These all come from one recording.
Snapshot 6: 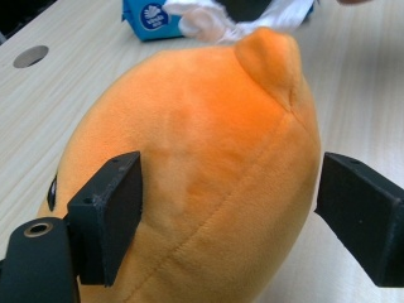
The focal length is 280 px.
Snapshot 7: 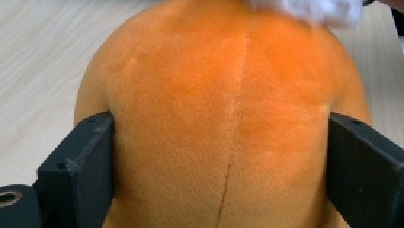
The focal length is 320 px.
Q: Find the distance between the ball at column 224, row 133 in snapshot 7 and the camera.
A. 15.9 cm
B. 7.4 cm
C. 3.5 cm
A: B. 7.4 cm
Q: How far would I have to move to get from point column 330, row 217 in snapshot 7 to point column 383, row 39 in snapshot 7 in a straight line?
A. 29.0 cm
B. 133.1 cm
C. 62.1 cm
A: A. 29.0 cm
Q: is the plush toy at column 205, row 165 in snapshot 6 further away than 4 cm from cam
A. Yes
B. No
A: A. Yes
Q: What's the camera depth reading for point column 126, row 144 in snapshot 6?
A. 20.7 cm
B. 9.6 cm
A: B. 9.6 cm
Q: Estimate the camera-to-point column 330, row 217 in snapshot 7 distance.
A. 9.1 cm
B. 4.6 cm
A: A. 9.1 cm
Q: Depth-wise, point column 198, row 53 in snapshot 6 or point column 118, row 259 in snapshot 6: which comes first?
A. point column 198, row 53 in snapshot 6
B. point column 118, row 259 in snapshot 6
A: B. point column 118, row 259 in snapshot 6
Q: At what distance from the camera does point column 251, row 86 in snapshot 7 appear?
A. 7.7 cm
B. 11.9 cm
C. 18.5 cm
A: A. 7.7 cm
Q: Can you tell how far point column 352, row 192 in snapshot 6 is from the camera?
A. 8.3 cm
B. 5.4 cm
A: A. 8.3 cm
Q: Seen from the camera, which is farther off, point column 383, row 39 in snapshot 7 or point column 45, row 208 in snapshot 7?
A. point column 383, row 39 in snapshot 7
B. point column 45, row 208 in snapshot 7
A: A. point column 383, row 39 in snapshot 7
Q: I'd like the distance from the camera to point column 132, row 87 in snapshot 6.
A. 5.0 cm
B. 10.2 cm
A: B. 10.2 cm
